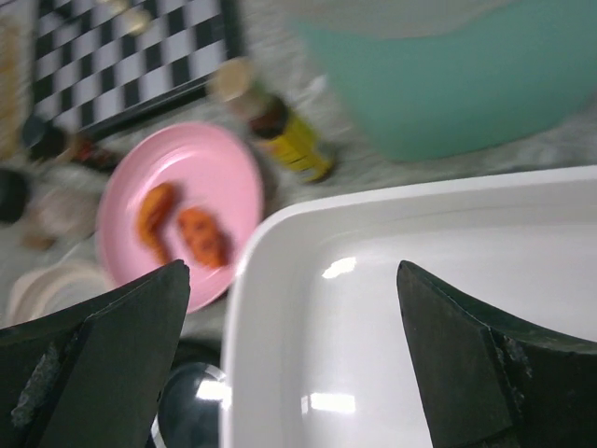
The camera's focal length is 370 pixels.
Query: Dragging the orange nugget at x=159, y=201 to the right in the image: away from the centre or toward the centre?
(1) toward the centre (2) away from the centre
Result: (1) toward the centre
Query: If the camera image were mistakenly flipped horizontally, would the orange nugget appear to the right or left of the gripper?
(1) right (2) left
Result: (1) right
